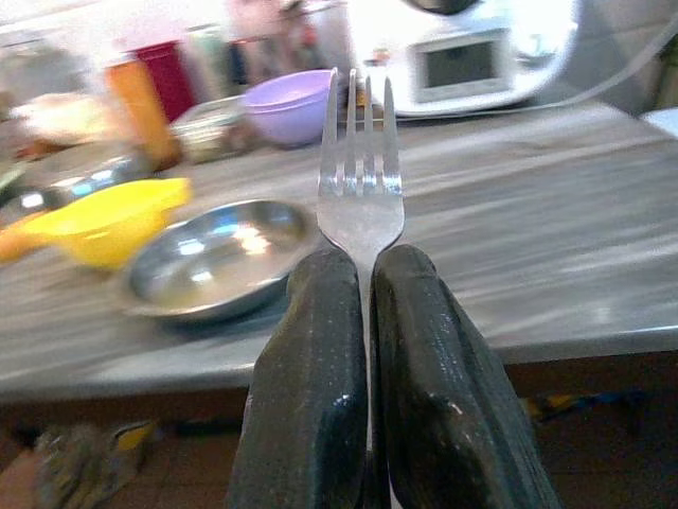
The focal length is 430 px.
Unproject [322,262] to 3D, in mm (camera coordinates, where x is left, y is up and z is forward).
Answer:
(4, -3, 86)

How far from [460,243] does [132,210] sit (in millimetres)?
282

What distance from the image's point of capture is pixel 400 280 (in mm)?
76

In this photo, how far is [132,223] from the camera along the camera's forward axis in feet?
1.229

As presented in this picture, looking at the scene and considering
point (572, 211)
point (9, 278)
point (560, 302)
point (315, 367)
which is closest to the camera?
point (315, 367)

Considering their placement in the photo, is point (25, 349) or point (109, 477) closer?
point (25, 349)

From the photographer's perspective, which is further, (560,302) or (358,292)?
(560,302)

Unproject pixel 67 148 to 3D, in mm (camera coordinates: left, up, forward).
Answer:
(422, 151, 657)

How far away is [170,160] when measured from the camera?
679mm

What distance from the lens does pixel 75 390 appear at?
11.75 inches

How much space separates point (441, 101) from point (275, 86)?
0.261 metres

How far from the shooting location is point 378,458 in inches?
2.75

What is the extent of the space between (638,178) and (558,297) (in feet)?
0.610

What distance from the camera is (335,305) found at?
0.228ft

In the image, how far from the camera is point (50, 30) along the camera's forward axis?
87.5 centimetres

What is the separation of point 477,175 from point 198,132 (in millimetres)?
413

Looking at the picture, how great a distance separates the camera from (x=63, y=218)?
0.409m

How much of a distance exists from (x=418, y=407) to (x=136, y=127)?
0.702 metres

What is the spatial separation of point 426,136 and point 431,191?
6.54 inches

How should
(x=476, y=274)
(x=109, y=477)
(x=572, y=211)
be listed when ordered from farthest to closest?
(x=109, y=477)
(x=572, y=211)
(x=476, y=274)

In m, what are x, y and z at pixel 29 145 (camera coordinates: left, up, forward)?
(0.491, 0.160, 0.671)

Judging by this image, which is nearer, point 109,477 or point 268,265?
point 268,265

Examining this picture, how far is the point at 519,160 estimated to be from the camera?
17.70 inches
